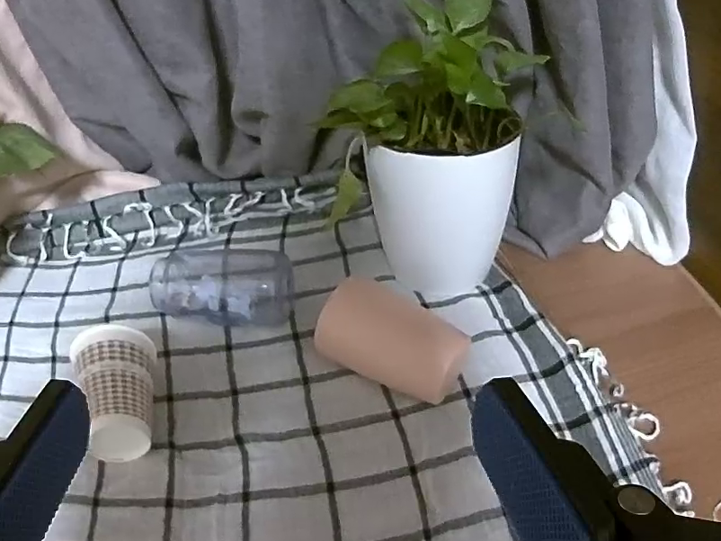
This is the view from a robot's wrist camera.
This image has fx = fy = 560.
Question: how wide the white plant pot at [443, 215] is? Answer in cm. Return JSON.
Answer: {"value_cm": 12}

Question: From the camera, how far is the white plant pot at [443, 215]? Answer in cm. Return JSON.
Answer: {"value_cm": 45}

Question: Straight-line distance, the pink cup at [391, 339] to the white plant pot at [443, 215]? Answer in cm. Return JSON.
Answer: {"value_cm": 12}

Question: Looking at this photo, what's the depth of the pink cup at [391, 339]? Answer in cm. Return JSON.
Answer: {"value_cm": 40}

